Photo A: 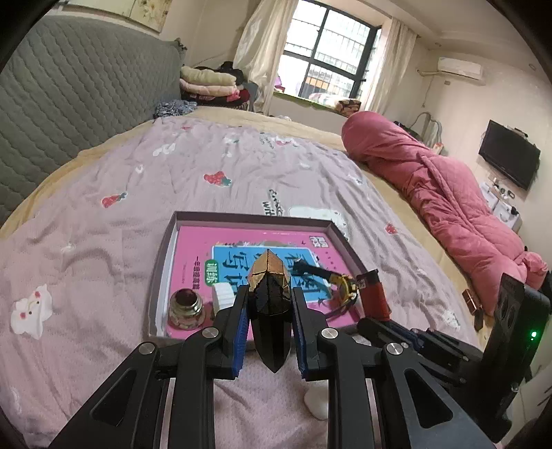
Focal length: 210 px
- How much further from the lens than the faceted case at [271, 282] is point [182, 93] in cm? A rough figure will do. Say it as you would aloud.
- one hundred twenty-nine centimetres
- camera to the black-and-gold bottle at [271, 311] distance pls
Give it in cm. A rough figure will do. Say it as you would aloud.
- ten centimetres
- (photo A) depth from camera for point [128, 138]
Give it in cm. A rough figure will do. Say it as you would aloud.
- fifty-nine centimetres
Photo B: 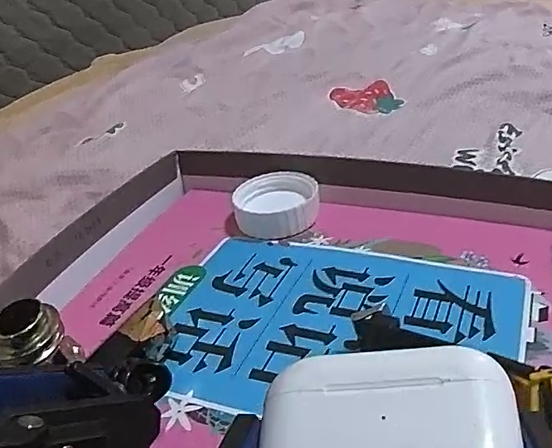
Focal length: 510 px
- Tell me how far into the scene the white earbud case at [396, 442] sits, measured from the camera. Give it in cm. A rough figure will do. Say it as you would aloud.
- nine centimetres
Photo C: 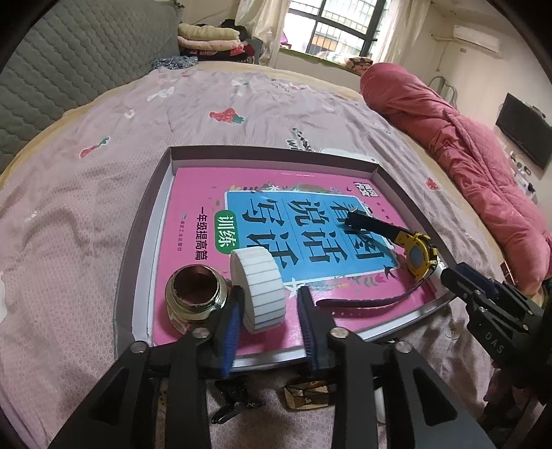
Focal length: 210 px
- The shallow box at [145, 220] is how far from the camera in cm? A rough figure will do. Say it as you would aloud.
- fifteen centimetres
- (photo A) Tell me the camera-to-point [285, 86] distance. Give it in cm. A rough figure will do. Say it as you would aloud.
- two hundred seventy-nine centimetres
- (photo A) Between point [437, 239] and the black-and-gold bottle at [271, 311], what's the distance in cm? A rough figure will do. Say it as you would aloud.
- seventy-eight centimetres
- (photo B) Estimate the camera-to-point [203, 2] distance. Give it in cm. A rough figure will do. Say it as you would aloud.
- one hundred centimetres
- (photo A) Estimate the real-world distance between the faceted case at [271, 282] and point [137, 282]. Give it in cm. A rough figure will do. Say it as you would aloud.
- twenty-three centimetres
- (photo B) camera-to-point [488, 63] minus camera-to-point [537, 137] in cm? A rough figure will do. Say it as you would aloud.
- fourteen centimetres
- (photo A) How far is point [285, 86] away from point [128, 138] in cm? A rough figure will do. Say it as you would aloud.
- three hundred nine centimetres
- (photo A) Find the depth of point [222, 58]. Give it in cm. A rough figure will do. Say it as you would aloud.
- one hundred eighty-four centimetres
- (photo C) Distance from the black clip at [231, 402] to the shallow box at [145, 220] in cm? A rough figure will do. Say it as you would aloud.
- fourteen centimetres
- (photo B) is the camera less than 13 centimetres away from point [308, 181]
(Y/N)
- N
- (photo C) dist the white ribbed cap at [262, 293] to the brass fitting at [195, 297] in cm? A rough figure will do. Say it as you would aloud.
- four centimetres
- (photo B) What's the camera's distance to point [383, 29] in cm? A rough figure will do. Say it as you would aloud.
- sixty-seven centimetres
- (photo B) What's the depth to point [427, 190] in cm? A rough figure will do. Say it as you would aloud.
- twenty-eight centimetres
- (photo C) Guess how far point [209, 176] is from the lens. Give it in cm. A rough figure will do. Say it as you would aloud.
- twenty-three centimetres
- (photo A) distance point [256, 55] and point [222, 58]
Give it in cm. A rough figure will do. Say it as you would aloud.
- forty-three centimetres
